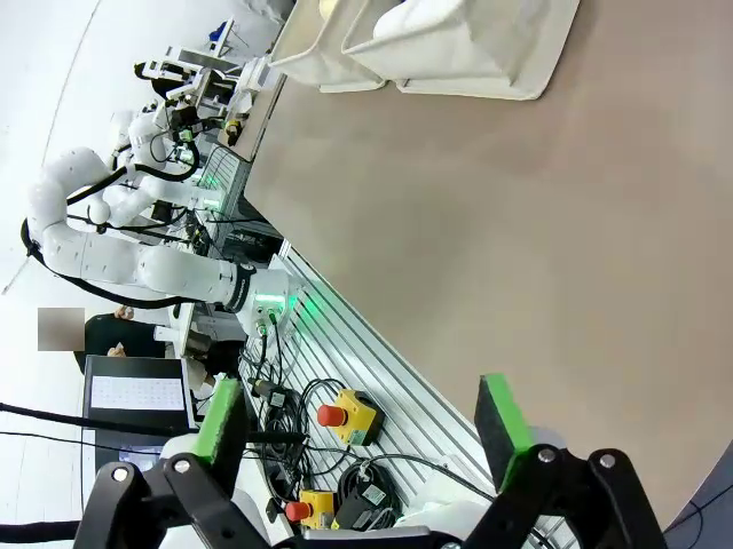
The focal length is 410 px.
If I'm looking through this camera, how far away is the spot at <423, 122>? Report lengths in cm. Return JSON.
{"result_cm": 52.9}
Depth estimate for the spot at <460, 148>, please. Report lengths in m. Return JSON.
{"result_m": 0.462}
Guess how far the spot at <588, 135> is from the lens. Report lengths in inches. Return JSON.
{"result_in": 12.8}
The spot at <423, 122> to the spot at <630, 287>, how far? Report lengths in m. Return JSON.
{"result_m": 0.357}
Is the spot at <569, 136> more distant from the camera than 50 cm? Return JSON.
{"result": false}
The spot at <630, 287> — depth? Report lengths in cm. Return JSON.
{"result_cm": 27.6}
